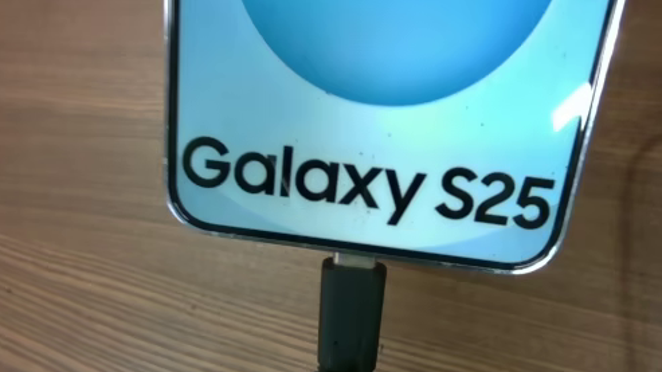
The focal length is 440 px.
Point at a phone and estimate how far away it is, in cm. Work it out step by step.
Position in the image: (380, 112)
Edge pixels: (167, 132), (590, 132)
Apparent size = 590 − 167 = 423 px
Real size ≈ 6.5 cm
Distance = focal length × real size ÷ apparent size = 440 × 6.5 ÷ 423 = 6.8 cm
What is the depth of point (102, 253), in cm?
35.9
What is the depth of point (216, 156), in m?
0.070
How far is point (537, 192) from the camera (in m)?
0.067
